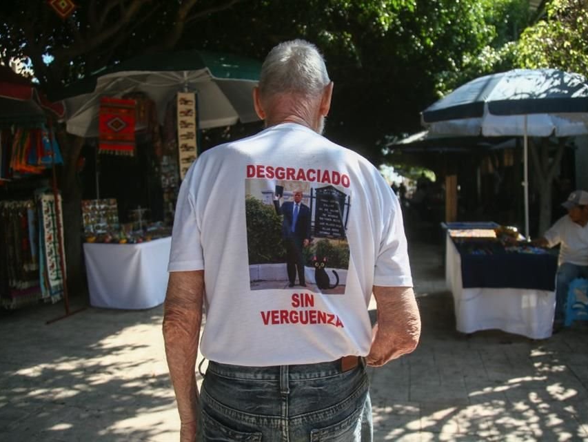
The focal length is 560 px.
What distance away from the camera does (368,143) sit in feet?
55.5

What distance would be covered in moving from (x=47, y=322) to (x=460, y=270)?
177 inches

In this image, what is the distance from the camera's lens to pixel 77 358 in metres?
5.11

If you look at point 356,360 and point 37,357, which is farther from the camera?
point 37,357

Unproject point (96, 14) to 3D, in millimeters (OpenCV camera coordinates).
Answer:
(-2641, -2757, 7568)

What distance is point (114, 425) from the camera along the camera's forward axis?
371 cm

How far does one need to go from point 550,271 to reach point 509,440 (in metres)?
2.16

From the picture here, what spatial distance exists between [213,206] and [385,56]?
10.5 m

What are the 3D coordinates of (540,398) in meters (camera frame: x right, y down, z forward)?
(1.78, 1.28, 4.07)

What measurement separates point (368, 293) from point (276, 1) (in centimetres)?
725

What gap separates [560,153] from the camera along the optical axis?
24.9 ft

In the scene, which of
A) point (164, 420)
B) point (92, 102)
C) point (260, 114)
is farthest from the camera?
point (92, 102)

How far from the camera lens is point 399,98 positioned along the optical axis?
14.9 m

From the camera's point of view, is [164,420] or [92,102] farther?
[92,102]

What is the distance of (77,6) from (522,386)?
6.12 metres

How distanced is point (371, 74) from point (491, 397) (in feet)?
32.0

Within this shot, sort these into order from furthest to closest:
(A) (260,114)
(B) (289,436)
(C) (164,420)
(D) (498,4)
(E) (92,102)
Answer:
(D) (498,4) > (E) (92,102) > (C) (164,420) > (A) (260,114) > (B) (289,436)

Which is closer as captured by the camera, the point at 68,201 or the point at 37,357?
the point at 37,357

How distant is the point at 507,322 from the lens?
5.39m

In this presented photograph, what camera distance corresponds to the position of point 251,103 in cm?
776

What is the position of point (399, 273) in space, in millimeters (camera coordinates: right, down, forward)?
(305, 150, 1631)

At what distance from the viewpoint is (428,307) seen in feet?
22.5

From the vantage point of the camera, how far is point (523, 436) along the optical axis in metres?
3.50
